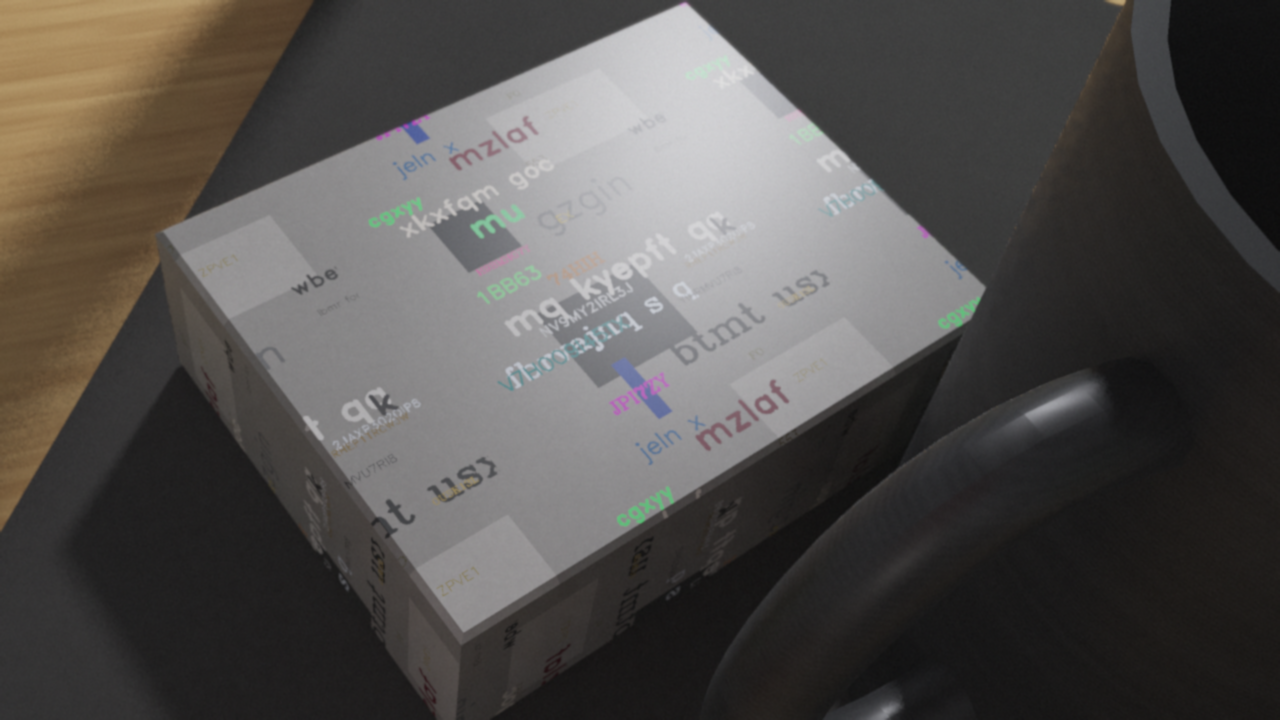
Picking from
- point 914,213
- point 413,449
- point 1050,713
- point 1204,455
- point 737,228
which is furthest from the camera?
point 914,213

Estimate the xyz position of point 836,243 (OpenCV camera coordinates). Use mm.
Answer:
(26, -15, 207)

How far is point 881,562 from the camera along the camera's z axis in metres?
0.117

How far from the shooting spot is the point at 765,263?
0.203 m

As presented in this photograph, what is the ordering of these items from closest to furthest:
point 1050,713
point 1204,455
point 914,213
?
point 1204,455, point 1050,713, point 914,213

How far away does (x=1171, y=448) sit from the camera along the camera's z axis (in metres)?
0.122

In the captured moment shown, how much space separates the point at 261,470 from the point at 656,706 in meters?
0.060

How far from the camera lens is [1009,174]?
26.0 cm

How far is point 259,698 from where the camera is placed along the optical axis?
0.190m

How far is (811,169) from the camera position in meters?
0.215

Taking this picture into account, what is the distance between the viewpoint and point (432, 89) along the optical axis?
0.254 metres

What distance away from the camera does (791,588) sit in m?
0.123

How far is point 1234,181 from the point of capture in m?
0.178

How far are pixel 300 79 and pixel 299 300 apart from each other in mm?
73

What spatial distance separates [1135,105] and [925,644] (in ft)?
0.241

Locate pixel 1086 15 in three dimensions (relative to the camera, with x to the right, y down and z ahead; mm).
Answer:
(82, -63, 286)

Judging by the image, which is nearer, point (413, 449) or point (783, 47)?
point (413, 449)

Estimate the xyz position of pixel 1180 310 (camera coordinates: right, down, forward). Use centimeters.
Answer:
(4.2, -0.4, 12.0)

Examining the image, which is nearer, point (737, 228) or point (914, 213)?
point (737, 228)

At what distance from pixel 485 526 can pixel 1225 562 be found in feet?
0.265

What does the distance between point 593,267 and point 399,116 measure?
0.216ft

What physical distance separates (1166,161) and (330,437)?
10.0cm
